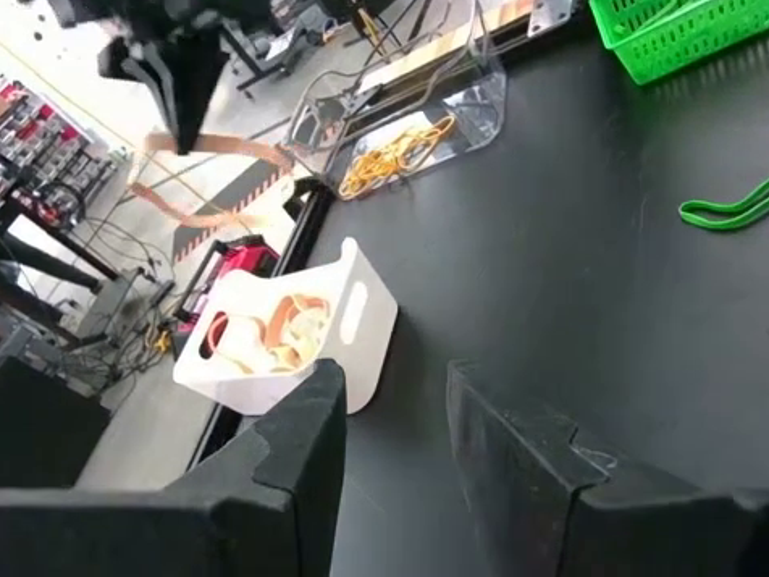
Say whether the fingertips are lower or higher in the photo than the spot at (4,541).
Higher

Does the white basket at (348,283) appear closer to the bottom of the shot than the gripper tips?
No

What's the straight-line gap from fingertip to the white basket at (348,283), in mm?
About 319 mm

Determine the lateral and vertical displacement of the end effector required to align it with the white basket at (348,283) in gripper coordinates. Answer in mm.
Left 13 mm / down 85 mm

